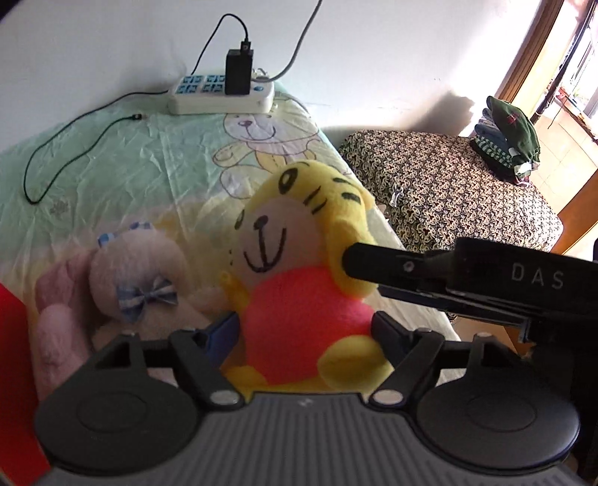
depth check: pixel x=146, y=166 vs the blue bow at x=133, y=301, which is farther
=> Pixel x=146, y=166
What's the range from the camera to pixel x=433, y=207 in millimetres?
=> About 554 millimeters
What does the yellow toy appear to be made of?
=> It appears to be made of soft plush fabric.
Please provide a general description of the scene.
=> A black gripper is positioned in front of soft toys on a light green surface covering, with a white power strip and dark cables near the wall. In the background, a pile of clothing rests on a surface covered with a black-and-cream patterned cloth, and daylight enters from the right.
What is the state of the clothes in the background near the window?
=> They appear to be folded and stacked in a pile.
Depth reading at the patterned cloth at x=467, y=194 in millimetres?
=> About 619 millimeters
